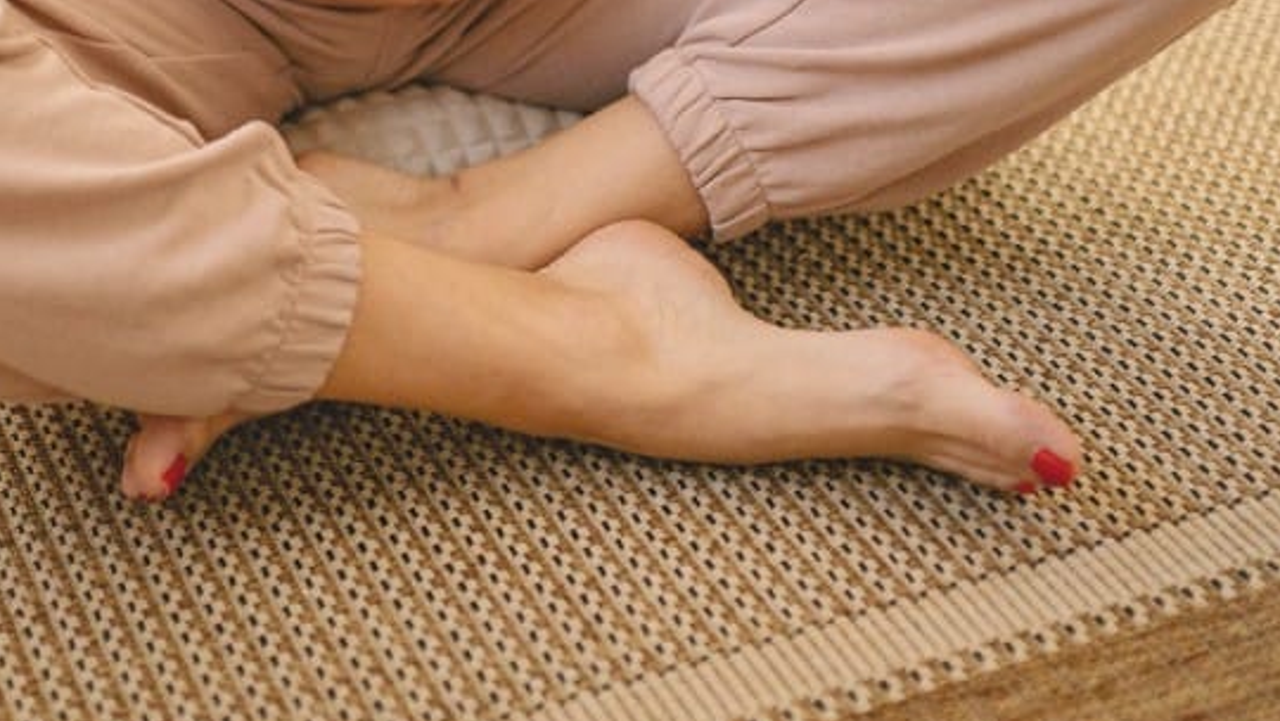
In camera coordinates, the pants elastic cuff at (309, 304) has a depth of 1.34 m.
The distance between the camera and the beige pants at (152, 79) comes out to 1.44 m.
The direct distance between the beige pants at (152, 79) and the pants elastic cuff at (309, 304) works out to 0.14 m.
A string stretched from the surface at (693, 385) to the surface at (17, 136) would measure 0.29 m.
From the viewpoint of this photo, the surface at (17, 136) is 1.31 m away.
Seen from the camera, the surface at (984, 53) lies at a depth of 1.44 m.
Relative to the camera, the surface at (693, 385) sits at a depth of 1.41 m.
The surface at (963, 437) sits 1.39 m from the camera.
